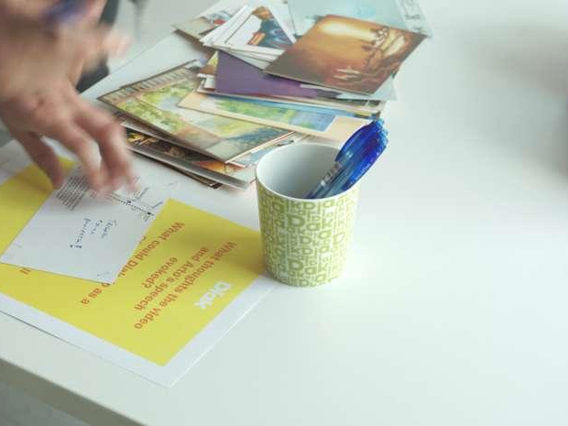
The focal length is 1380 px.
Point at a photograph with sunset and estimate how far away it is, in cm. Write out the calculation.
Location: (346, 55)
Endpoints: (266, 70), (421, 40)
Apparent size = √((421 - 266)² + (70 - 40)²) = 158 px
Physical size ≈ 14.8 cm
Distance from the camera = focal length · physical size / apparent size = 1380 · 14.8 / 158 = 129.3 cm
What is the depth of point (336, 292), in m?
1.04
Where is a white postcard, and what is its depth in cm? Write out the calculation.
Location: (86, 230)
Endpoints: (0, 261), (169, 195)
Apparent size = √((169 - 0)² + (261 - 195)²) = 181 px
Physical size ≈ 14.6 cm
Distance from the camera = focal length · physical size / apparent size = 1380 · 14.6 / 181 = 111.3 cm
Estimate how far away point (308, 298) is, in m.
1.04
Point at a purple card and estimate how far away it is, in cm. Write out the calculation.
Location: (255, 80)
Endpoints: (216, 71), (319, 95)
Apparent size = √((319 - 216)² + (95 - 71)²) = 106 px
Physical size ≈ 9.7 cm
Distance from the camera = focal length · physical size / apparent size = 1380 · 9.7 / 106 = 126.3 cm
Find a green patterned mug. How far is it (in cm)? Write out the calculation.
Location: (300, 218)
Endpoints: (293, 145), (311, 284)
Apparent size = √((311 - 293)² + (284 - 145)²) = 140 px
Physical size ≈ 10.6 cm
Distance from the camera = focal length · physical size / apparent size = 1380 · 10.6 / 140 = 104.5 cm
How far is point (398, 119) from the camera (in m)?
1.23
